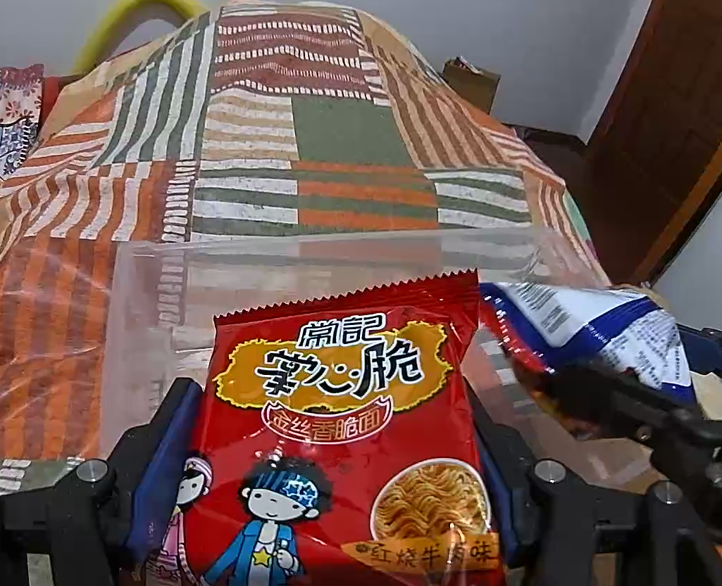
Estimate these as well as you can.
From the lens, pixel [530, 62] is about one hundred sixty-six centimetres away.
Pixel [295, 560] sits seven centimetres from the camera.
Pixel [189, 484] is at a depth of nine centimetres.
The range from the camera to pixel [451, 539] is seven centimetres.
